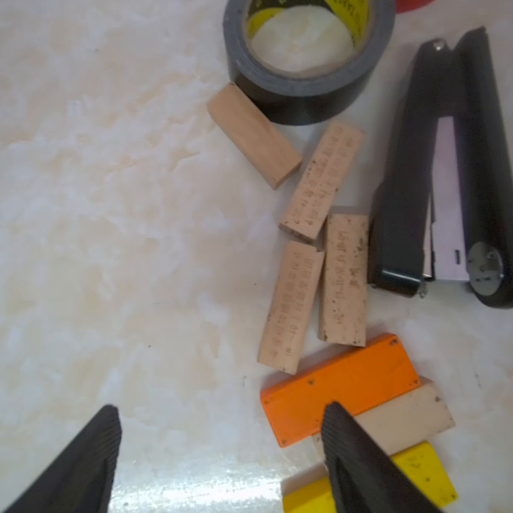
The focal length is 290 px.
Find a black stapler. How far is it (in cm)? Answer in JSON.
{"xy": [452, 178], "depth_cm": 16.8}
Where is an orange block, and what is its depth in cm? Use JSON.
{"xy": [341, 386], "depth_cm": 17.0}
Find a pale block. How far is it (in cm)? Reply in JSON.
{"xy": [402, 418], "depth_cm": 16.3}
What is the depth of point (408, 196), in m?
0.168
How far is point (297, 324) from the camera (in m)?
0.179
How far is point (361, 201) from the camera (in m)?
0.196
